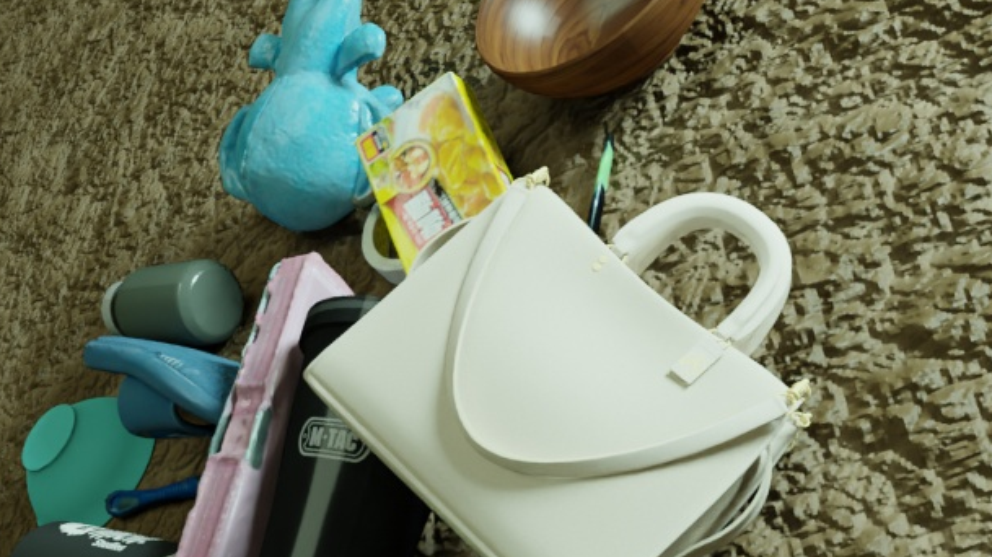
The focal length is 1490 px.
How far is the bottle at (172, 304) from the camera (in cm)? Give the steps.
Endpoints: (107, 289), (244, 311)
Physical size ≈ 9.8 cm
Size in the image = √((244 − 107)² + (311 − 289)²) = 139 px
Distance = focal length × physical size / size in the image = 1490 × 9.8 / 139 = 105.1 cm
